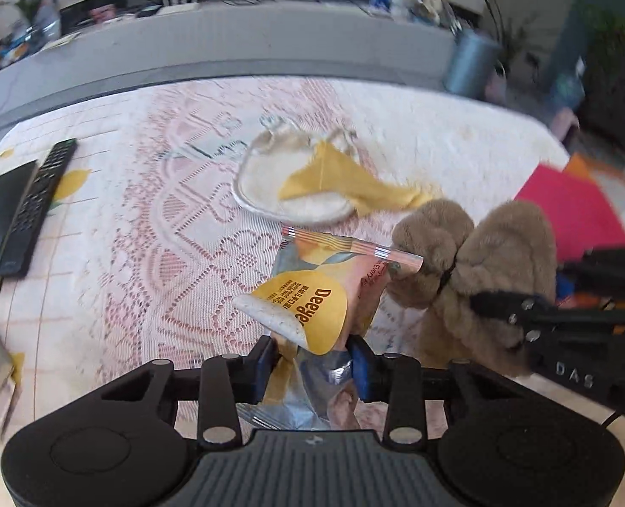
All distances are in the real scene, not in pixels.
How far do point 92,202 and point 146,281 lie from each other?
136 mm

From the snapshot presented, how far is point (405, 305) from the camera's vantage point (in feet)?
0.673

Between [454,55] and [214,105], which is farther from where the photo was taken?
[454,55]

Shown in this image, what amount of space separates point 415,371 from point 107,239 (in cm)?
29.2

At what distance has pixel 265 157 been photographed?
0.332m

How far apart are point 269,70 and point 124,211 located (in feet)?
4.383

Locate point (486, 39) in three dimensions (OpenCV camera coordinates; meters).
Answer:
(0.887, -1.117, 1.179)

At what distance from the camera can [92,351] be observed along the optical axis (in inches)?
7.94

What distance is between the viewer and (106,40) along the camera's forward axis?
106.1cm

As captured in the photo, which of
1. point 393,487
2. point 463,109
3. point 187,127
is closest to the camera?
point 393,487

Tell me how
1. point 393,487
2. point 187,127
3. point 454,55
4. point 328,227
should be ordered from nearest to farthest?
1. point 393,487
2. point 328,227
3. point 187,127
4. point 454,55

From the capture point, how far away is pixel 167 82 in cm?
122.5

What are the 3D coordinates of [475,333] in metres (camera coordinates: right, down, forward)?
(0.099, 0.048, 0.171)

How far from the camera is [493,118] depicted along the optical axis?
51.1 cm

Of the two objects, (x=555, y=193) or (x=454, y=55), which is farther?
(x=454, y=55)

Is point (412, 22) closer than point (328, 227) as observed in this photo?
No

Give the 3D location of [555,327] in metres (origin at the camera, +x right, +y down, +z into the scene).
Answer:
(0.110, 0.032, 0.110)

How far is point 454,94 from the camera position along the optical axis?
1.488m

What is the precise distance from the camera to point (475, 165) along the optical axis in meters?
0.399

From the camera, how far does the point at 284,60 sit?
4.614 ft

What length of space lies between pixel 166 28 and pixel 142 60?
0.213 metres

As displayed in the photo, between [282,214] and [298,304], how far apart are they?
16.6cm

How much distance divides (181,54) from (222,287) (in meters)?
1.560
